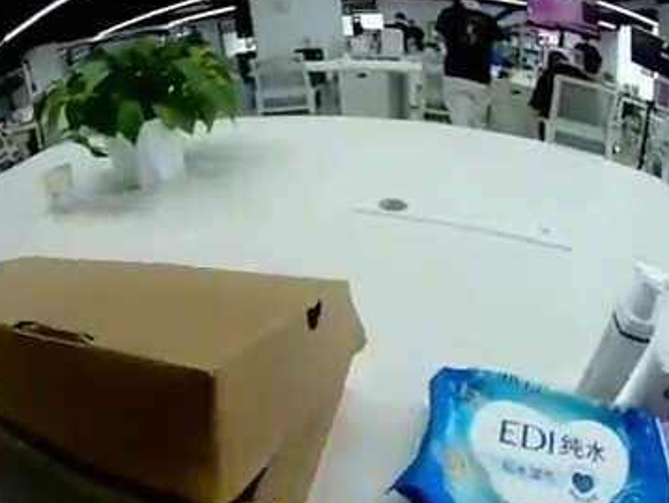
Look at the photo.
**Question:** Estimate, in the real 3D scene, the distance from the spot at pixel (215, 17) to the spot at pixel (126, 178). Give it in inches.
**Answer:** ~228.2 in.

**Question:** Of the two, the spot at pixel (103, 215) and the spot at pixel (27, 178), which is closest to the camera?
**Answer:** The spot at pixel (103, 215).

**Question:** Would you say the spot at pixel (215, 17) or the spot at pixel (496, 159) is farther from the camera?
**Answer:** The spot at pixel (215, 17).

**Question:** Does the spot at pixel (397, 447) appear closer to the camera than the spot at pixel (327, 43) in this picture?
**Answer:** Yes.

